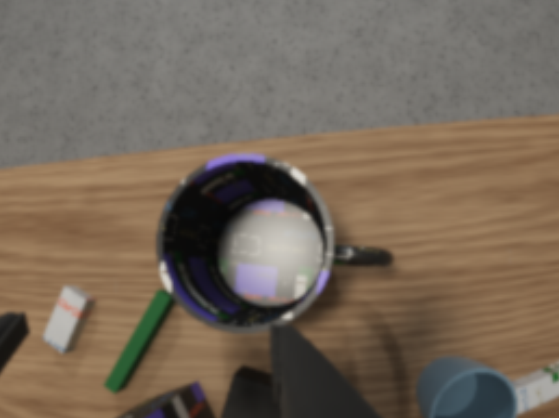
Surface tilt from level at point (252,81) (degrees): 0°
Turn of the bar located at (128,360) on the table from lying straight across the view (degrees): 60°
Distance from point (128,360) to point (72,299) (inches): 2.7in
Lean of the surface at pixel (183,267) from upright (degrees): 1°
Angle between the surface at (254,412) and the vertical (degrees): 90°
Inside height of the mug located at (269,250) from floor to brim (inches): 4.4in
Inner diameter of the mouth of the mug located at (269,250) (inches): 3.4in
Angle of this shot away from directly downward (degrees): 10°
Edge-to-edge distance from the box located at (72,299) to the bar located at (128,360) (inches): 1.7in
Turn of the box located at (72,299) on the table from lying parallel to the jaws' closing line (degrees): 64°
